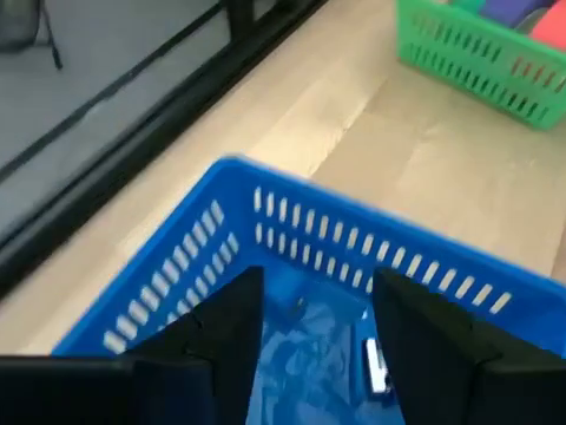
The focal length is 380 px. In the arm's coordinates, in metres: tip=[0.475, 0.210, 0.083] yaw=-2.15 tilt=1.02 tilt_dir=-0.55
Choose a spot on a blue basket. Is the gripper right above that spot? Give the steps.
Blue basket: pixel (252, 217)
Where the gripper would land: (311, 370)
Gap right in the image ≈ -0.027 m
Gap up in the image ≈ 0.065 m
Image right, in the arm's axes = (cos(yaw), sin(yaw)) = (cos(-2.15), sin(-2.15)) = (-0.547, -0.837)
Image up, in the arm's axes = (-sin(yaw), cos(yaw)) = (0.837, -0.547)
Move = gap right × image right + gap up × image up = -0.027 × (-0.547, -0.837) + 0.065 × (0.837, -0.547) = (0.069, -0.013) m
Goal = tip + move = (0.475, 0.210) + (0.069, -0.013) = (0.544, 0.197) m
Length of the move = √(0.069² + (-0.013)²) = 0.070 m
Lined up (within 0.02 m)? 0.070 ≥ 0.02, so no
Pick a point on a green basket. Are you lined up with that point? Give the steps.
Green basket: pixel (531, 78)
Where the gripper would land: (311, 370)
Gap right in the image ≈ 0.140 m
Gap up in the image ≈ 0.157 m
Image right, in the arm's axes = (cos(yaw), sin(yaw)) = (cos(-2.15), sin(-2.15)) = (-0.547, -0.837)
Image up, in the arm's axes = (-sin(yaw), cos(yaw)) = (0.837, -0.547)
Move = gap right × image right + gap up × image up = 0.140 × (-0.547, -0.837) + 0.157 × (0.837, -0.547) = (0.055, -0.203) m
Goal = tip + move = (0.475, 0.210) + (0.055, -0.203) = (0.530, 0.007) m
Length of the move = √(0.055² + (-0.203)²) = 0.210 m
Lined up (within 0.02 m)? 0.210 ≥ 0.02, so no
